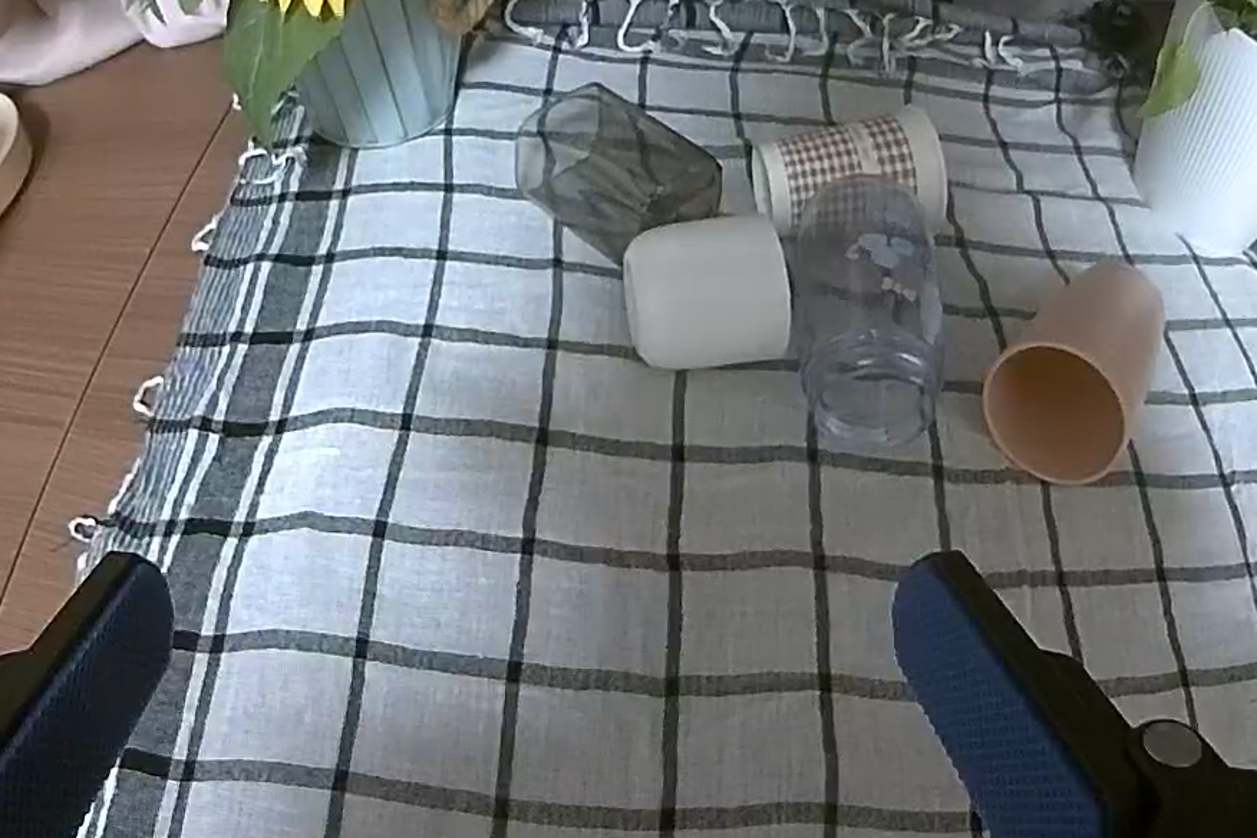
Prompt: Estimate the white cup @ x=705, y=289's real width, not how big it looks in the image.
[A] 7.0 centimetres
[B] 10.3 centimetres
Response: A

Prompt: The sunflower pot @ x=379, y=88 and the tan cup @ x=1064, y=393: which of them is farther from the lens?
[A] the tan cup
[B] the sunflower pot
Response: B

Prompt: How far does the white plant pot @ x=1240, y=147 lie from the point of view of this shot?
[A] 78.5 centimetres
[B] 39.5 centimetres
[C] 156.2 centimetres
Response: B

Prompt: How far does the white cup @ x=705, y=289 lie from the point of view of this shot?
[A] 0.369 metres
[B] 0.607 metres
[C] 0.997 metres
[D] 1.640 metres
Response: A

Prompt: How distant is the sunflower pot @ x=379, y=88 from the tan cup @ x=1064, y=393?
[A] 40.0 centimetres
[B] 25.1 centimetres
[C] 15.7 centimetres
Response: A

